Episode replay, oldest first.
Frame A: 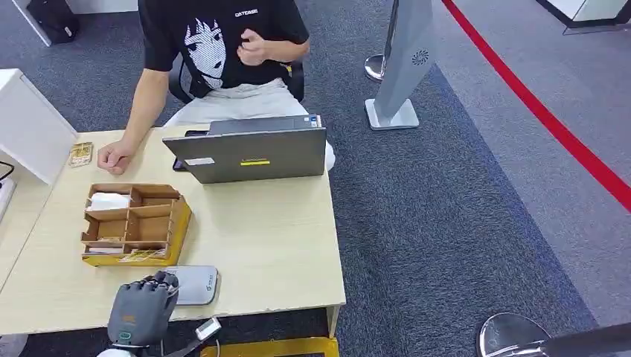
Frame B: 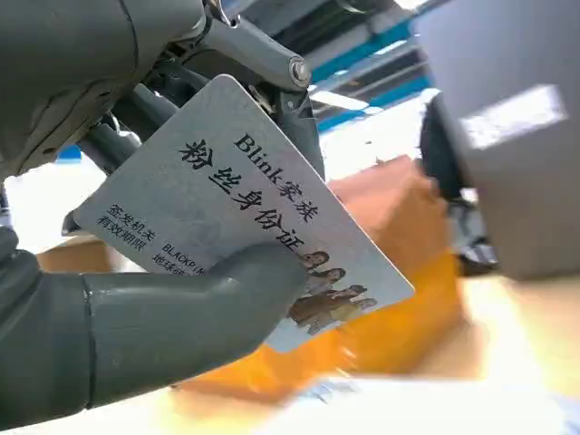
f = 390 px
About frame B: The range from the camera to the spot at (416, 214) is 28.3 centimetres.
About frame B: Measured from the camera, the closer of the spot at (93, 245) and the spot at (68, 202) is the spot at (93, 245).
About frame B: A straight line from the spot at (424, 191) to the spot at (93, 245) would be 106.2 centimetres long.
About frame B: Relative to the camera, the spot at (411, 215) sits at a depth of 28.0 centimetres.
